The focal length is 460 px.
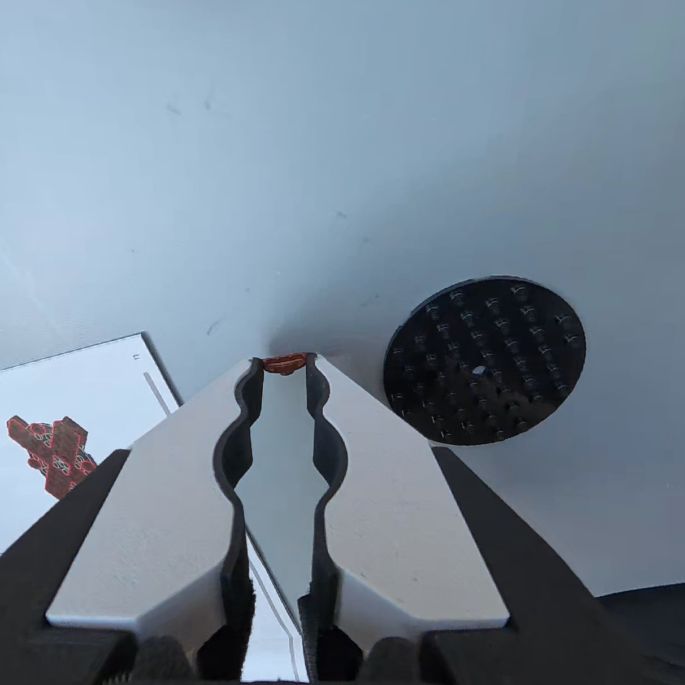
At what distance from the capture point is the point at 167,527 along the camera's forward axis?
71 millimetres

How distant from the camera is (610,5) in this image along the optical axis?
12.2 cm

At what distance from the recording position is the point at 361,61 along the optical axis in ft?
0.41

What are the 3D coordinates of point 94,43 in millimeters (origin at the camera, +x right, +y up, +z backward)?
(-63, 73, -119)

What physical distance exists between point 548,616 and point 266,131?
0.411ft

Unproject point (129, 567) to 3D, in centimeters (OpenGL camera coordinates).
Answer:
(-3.3, -3.5, -6.3)

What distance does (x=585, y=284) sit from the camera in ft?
0.49

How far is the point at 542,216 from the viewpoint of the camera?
0.14m

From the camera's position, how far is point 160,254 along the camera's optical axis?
14.2 centimetres

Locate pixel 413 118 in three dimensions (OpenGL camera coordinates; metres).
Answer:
(0.017, 0.056, -0.130)

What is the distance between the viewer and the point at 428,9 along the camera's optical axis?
12.0cm

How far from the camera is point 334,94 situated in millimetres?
126

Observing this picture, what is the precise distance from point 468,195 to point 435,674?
11.8 cm

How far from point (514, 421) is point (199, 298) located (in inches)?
4.70

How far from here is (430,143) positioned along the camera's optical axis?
13.2 centimetres

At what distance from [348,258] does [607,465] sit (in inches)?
5.08
